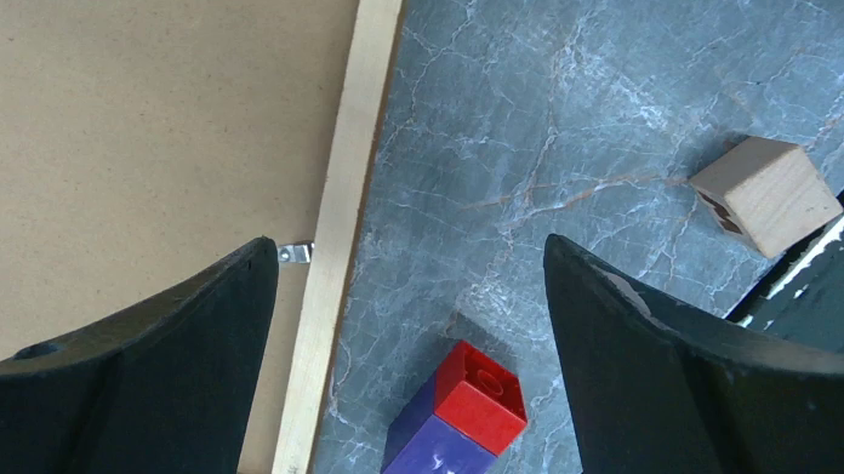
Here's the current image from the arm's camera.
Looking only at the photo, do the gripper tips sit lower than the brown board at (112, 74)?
yes
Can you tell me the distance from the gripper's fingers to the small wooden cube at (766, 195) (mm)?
127mm
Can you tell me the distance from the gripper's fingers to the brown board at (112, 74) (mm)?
154mm
